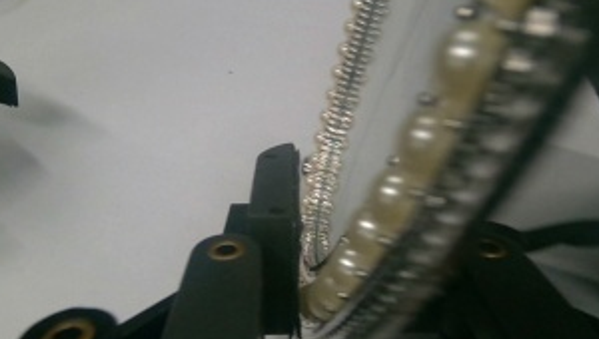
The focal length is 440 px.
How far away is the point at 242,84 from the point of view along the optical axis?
0.23m

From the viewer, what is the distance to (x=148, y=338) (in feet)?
0.20

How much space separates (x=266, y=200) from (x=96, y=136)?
0.18 metres

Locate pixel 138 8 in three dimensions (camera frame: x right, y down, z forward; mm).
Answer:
(-120, -120, 318)

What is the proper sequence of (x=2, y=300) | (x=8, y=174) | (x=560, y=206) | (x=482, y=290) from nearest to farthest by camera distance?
(x=482, y=290), (x=560, y=206), (x=2, y=300), (x=8, y=174)

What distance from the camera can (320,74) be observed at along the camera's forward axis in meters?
0.22

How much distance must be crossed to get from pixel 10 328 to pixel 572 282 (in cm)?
18.7

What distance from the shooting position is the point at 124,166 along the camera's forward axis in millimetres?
206

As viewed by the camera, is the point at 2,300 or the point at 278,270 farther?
the point at 2,300

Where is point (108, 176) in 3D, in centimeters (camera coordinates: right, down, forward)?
(-9.0, 0.3, 20.3)

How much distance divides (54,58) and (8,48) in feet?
0.18

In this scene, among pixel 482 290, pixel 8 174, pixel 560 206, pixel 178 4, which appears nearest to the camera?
pixel 482 290

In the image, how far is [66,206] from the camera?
19.5 cm

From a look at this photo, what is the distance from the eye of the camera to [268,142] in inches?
7.77

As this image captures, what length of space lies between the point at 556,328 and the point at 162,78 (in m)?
0.24

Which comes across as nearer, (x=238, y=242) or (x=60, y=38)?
(x=238, y=242)

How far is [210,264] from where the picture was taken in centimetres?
6.6

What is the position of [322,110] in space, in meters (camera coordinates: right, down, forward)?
(0.011, -0.028, 0.203)

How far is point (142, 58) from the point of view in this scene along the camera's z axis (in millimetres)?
268

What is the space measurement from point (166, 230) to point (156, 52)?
0.14 meters

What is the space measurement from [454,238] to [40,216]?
0.19m

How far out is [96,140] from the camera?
223 millimetres

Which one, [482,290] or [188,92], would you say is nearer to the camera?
[482,290]
